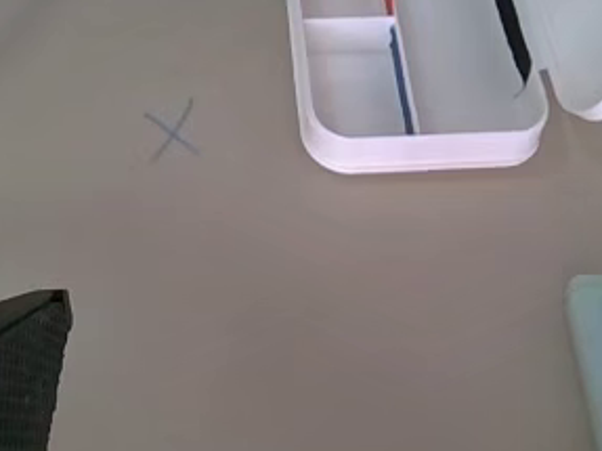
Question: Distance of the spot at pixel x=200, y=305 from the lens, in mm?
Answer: 258 millimeters.

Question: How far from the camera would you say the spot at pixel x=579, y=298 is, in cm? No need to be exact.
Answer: 26 centimeters.

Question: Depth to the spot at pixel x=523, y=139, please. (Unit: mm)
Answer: 280 millimeters.

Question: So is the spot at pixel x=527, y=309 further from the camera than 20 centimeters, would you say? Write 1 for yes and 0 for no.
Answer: 1

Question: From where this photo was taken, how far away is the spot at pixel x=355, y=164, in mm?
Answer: 279 millimeters.

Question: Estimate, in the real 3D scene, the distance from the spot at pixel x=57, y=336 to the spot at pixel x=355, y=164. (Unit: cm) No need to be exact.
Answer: 19 centimeters.

